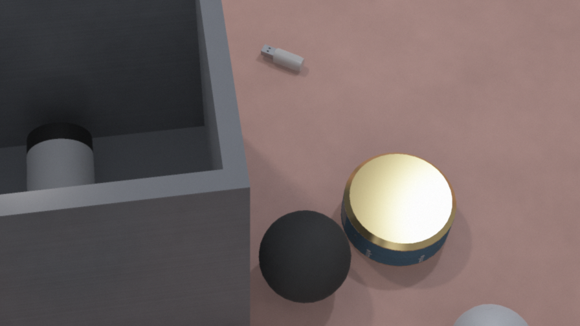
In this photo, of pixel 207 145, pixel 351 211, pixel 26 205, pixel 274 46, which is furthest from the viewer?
pixel 274 46

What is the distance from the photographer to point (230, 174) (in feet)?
1.64

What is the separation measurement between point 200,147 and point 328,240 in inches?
6.31

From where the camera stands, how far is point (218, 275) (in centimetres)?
58.3

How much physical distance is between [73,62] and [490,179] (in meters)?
0.34

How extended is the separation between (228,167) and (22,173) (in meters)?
0.30

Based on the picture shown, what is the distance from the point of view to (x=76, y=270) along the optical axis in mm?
546

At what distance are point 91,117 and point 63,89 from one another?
42 millimetres

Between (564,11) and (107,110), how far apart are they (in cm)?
42.1

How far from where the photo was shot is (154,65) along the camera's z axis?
69.8 cm

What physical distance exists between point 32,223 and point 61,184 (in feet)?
0.64

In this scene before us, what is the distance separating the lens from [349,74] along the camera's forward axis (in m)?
0.81

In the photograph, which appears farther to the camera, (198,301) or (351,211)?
(351,211)

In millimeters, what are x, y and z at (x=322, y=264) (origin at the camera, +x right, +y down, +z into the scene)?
(22, 70, 652)

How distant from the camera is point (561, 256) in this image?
72.8cm

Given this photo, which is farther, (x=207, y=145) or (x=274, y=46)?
(x=274, y=46)

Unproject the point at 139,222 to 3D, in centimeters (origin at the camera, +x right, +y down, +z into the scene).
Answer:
(-8.1, 3.2, 51.0)

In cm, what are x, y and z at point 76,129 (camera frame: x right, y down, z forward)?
(-16.1, -2.5, 71.7)

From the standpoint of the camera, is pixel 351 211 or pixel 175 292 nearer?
pixel 175 292

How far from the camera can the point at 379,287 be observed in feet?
2.33

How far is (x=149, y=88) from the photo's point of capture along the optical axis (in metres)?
0.72

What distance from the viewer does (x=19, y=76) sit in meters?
0.69

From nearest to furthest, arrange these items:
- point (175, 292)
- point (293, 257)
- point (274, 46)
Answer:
1. point (175, 292)
2. point (293, 257)
3. point (274, 46)
